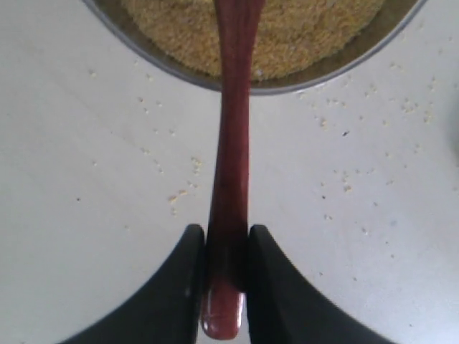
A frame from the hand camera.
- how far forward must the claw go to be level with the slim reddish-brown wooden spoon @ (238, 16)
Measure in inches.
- ~0.4 inches
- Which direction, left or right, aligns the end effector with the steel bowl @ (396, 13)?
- right
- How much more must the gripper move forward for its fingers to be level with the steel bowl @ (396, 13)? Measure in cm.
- ~4.0 centimetres
